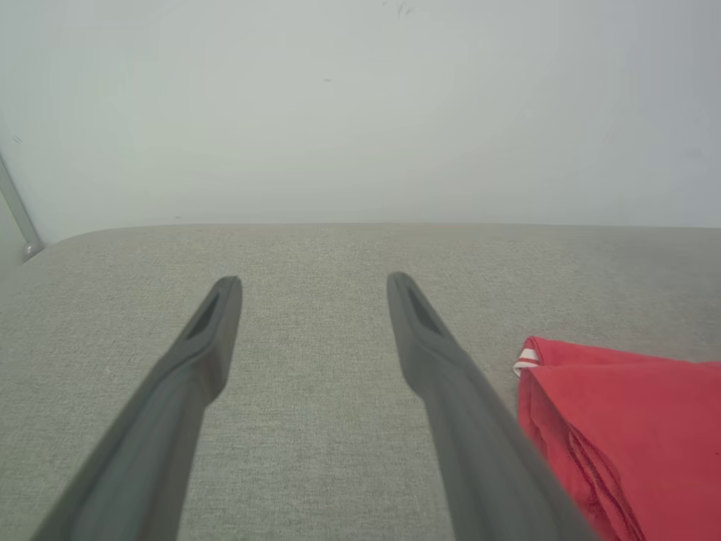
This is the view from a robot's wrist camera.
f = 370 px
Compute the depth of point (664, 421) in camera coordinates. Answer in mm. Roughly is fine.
223 millimetres
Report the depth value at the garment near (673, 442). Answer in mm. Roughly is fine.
213 millimetres
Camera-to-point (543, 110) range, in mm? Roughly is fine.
599 millimetres
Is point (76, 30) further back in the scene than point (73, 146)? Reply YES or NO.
NO
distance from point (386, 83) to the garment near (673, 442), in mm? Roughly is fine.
532 millimetres
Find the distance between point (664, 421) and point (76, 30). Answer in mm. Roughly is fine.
774 millimetres
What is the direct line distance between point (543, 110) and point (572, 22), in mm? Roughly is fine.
125 millimetres
